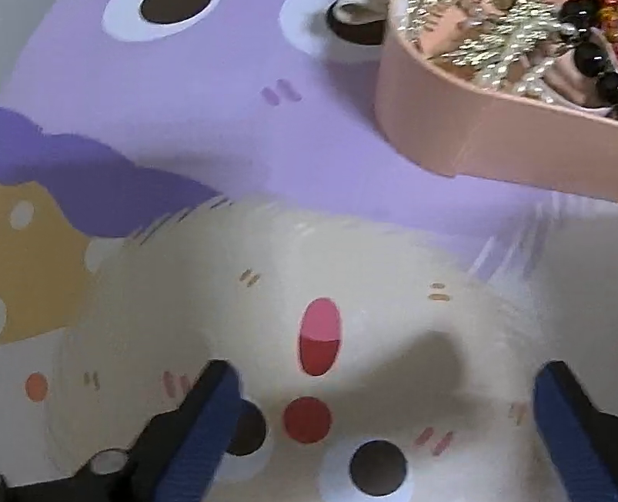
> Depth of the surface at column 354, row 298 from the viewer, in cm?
around 15.7 centimetres
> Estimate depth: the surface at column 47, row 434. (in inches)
around 5.5 inches
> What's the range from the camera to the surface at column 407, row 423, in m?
around 0.141 metres
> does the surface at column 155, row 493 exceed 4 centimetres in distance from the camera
yes
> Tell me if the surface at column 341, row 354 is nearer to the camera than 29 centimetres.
yes
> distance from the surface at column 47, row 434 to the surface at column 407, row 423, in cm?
around 12.5 centimetres
